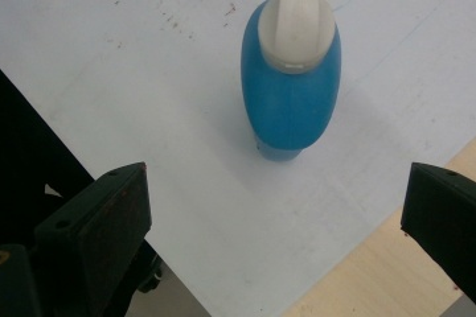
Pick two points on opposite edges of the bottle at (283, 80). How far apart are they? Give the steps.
Actual size ≈ 5.1 cm
Endpoints: (241, 80), (339, 80)
Size in the image = 339 - 241 = 98 px
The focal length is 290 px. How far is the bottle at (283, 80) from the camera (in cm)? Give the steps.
Distance = focal length * actual size / size in the image = 290 * 5.1 / 98 = 15.1 cm
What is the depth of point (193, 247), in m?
0.308
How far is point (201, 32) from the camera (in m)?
0.322
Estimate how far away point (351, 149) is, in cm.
30.2
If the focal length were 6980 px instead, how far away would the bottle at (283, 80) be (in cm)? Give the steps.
Distance = focal length * actual size / size in the image = 6980 * 5.1 / 98 = 363.2 cm
